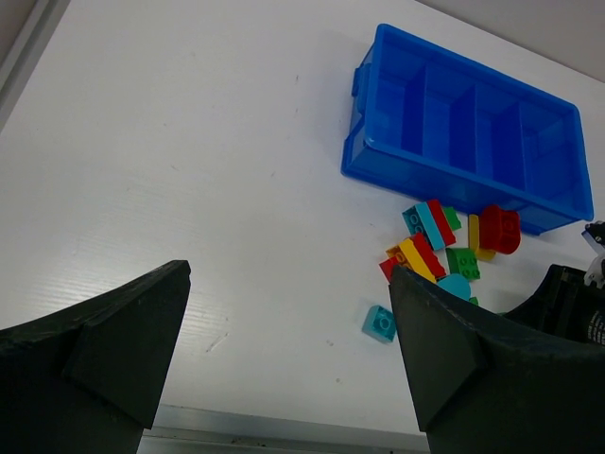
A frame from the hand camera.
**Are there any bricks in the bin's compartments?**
No, the compartments look empty.

**In this picture, how far from the camera is point (244, 65)?**
50.0 cm

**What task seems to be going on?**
Sorting toy bricks into a bin

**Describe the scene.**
A blue bin with several compartments sits on a white table. Beside it is a cluster of colorful toy bricks in red, green, yellow and teal. Two dark gripper fingers reach in from the bottom of the view, and another dark device is at the right edge.

**Between point (381, 258) and point (54, 348), what's the distance?**
42.7 cm

**Please report the distance between the lens and the teal square brick located at (379, 323).**
41.8 cm

**Seen from the camera, which is farther off, point (354, 234) or point (39, 218)?**
Point (354, 234)

